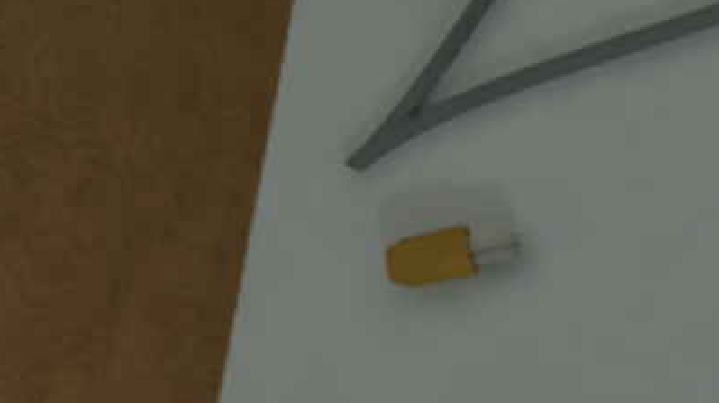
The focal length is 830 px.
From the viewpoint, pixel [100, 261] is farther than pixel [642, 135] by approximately 0.517 meters.
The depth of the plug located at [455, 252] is 0.241 meters.
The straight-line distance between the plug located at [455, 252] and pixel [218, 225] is 0.728 meters.
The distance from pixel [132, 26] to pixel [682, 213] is 0.663 meters.
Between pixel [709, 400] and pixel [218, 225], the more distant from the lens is pixel [218, 225].
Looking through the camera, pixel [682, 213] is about 0.234 meters away.
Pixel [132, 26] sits 0.797 meters from the camera.
